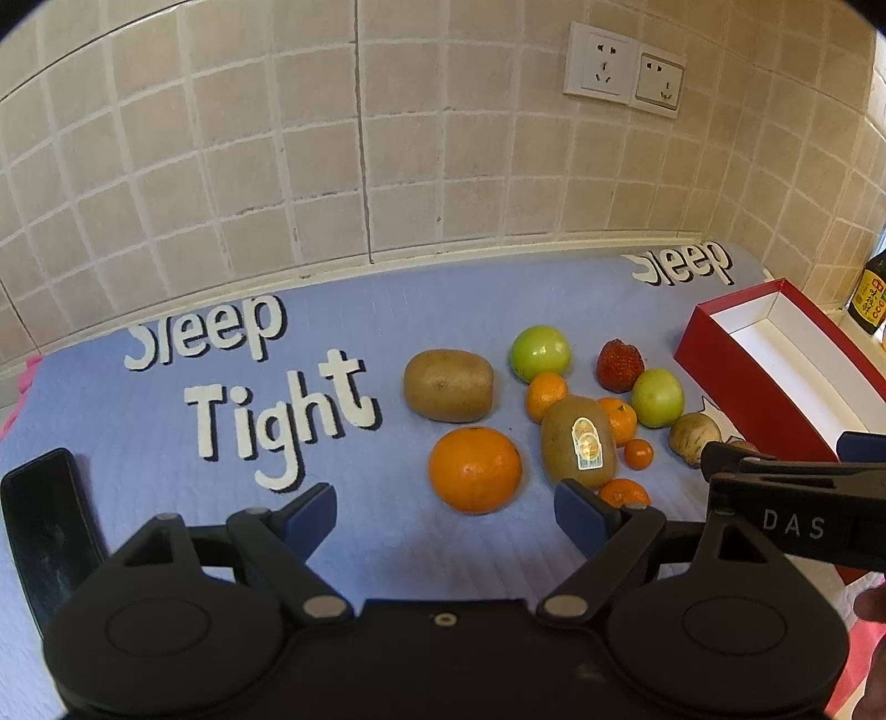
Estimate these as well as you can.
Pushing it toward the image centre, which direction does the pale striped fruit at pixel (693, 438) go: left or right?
left
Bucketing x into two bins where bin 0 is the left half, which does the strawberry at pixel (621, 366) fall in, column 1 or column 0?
column 1
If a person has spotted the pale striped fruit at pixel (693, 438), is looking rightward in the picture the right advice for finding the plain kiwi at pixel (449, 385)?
no
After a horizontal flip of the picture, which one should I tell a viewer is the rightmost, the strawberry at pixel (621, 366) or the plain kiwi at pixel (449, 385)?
the plain kiwi
